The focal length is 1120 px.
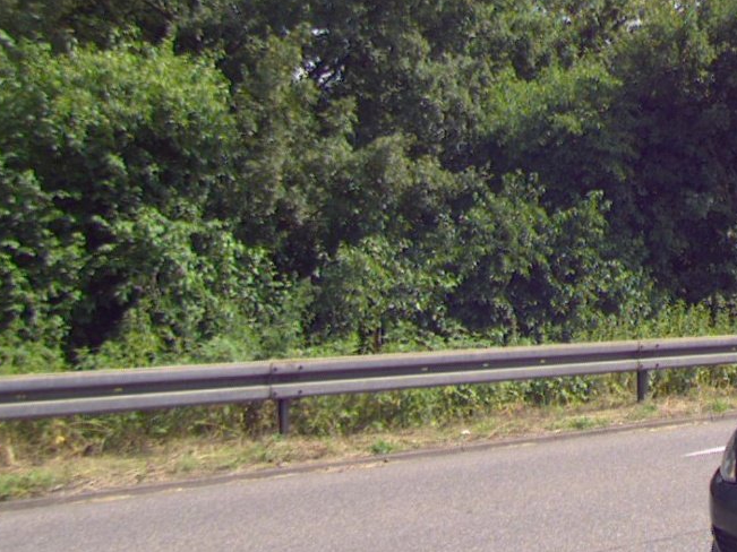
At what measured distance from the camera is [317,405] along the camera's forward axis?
10639 mm

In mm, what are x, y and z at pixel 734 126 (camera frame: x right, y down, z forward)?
(6172, -2447, 18291)

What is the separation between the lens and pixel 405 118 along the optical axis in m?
17.0

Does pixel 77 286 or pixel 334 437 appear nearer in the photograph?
pixel 334 437

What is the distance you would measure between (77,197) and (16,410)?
4.61m

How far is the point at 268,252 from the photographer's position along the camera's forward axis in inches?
590

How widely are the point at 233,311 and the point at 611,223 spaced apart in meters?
5.84

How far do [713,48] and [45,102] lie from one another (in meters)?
9.33

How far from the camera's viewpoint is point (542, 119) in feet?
55.7

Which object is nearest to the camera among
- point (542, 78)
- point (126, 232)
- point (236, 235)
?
point (126, 232)

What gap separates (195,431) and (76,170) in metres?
4.01

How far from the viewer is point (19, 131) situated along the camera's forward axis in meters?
12.6

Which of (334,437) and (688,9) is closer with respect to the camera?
(334,437)

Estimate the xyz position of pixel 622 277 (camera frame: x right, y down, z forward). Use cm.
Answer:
(343, 3, 1491)

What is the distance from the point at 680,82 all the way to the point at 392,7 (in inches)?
184

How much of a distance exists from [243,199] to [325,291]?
1.51 meters

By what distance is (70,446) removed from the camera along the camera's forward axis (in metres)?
9.71

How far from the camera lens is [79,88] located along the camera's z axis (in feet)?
42.1

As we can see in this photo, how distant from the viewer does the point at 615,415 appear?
10.8 m

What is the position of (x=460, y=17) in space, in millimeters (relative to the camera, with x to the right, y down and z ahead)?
(1696, -4536, 20400)

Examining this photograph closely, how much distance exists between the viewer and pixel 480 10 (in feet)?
67.6

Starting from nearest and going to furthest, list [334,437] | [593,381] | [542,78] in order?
[334,437] < [593,381] < [542,78]

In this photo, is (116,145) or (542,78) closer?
(116,145)
